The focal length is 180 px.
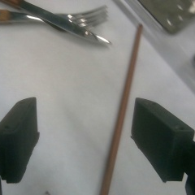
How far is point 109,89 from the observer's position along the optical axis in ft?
0.61

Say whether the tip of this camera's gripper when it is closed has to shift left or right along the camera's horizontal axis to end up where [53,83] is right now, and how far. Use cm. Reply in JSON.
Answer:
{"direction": "left", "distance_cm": 3.6}

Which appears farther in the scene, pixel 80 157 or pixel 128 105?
pixel 128 105

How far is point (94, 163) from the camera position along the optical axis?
16.5 cm

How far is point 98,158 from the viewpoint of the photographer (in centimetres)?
16.7

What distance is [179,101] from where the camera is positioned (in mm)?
195

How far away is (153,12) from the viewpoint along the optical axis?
211 millimetres

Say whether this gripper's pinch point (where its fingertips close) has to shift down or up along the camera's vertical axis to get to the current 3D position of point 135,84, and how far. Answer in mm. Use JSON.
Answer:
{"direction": "up", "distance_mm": 20}

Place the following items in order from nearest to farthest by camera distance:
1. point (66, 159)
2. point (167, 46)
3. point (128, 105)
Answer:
1. point (66, 159)
2. point (128, 105)
3. point (167, 46)

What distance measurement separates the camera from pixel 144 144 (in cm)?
9.3

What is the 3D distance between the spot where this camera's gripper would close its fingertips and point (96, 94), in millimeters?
70

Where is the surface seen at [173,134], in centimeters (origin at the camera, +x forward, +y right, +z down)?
(7.3, 2.9, 1.4)

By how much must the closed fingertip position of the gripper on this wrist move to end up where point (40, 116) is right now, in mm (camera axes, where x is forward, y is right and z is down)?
(53, -45, 12)

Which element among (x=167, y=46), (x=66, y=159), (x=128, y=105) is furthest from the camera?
(x=167, y=46)

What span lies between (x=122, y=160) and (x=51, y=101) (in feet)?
0.29

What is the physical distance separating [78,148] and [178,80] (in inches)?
4.94

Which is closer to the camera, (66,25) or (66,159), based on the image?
(66,159)

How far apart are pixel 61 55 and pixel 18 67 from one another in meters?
0.05

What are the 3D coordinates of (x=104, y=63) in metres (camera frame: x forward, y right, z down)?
(0.191, 0.007, -0.036)

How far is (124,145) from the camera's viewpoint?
174mm

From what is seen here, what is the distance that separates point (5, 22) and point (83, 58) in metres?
0.10

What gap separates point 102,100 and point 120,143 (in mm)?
45

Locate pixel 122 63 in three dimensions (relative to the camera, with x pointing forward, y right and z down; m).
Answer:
(0.194, 0.025, -0.036)

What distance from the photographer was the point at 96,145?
16.9 cm

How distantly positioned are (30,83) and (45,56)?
3.3cm

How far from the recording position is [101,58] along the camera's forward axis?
0.629 ft
